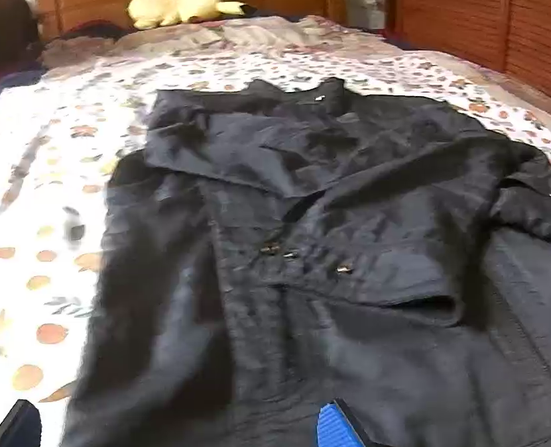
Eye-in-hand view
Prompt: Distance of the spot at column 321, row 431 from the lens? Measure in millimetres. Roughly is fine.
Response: 105 millimeters.

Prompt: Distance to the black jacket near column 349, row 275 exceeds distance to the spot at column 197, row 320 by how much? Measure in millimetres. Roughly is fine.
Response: 54 millimeters.

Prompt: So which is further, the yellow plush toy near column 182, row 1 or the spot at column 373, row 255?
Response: The yellow plush toy near column 182, row 1.

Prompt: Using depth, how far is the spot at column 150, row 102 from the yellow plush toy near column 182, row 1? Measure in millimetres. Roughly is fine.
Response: 1185 millimeters.

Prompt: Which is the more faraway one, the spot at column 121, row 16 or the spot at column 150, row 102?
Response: The spot at column 121, row 16.

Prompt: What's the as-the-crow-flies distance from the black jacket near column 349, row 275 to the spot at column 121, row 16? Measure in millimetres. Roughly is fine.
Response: 1851 millimeters.

